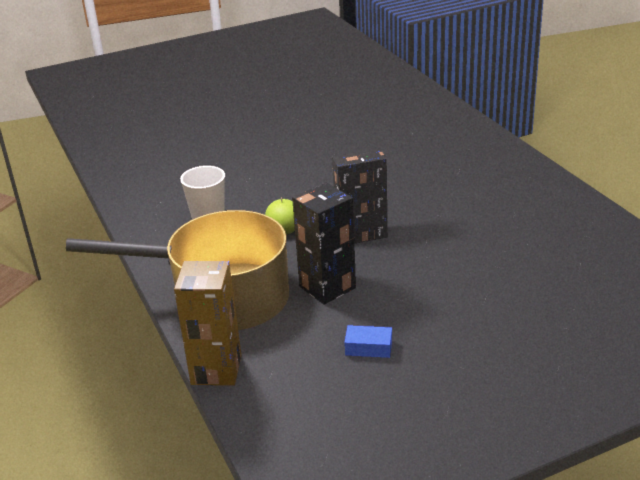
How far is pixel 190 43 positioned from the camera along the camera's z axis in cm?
263.2

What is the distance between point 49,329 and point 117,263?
33.8 cm

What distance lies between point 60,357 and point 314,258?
1.185 m

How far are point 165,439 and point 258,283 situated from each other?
0.848 metres

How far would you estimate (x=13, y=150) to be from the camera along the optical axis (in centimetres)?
350.0

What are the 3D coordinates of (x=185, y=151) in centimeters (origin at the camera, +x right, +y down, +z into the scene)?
(-30.4, -20.0, 208.1)

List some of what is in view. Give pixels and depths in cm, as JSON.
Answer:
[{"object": "box", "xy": [208, 322], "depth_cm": 135.7}, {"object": "block", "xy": [368, 341], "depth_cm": 145.3}]

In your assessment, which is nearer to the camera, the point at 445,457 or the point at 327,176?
the point at 445,457

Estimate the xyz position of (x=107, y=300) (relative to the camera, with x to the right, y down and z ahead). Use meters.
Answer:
(-0.616, 0.175, 2.671)

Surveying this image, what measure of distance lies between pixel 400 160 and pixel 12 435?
3.772ft

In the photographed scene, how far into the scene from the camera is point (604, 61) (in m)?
3.898

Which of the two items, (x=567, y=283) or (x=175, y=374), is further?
(x=175, y=374)

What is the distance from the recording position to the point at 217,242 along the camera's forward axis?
1.663 m

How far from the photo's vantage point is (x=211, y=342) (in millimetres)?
1378

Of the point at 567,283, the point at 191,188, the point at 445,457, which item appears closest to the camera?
the point at 445,457

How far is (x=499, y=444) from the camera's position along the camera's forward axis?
129.4 cm

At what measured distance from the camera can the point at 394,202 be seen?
1850mm

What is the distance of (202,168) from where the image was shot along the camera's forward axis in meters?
1.780
